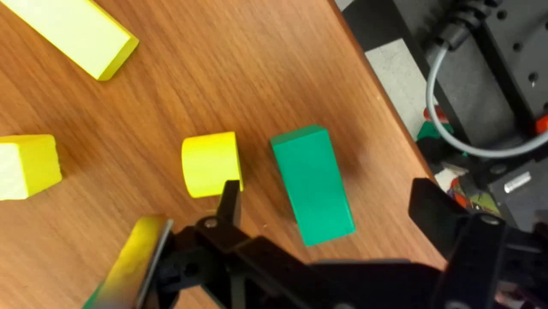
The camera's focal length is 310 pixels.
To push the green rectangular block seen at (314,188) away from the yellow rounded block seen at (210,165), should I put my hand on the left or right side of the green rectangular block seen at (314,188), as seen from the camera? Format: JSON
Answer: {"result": "left"}
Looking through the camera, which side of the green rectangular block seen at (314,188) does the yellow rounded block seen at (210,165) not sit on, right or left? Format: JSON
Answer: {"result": "right"}
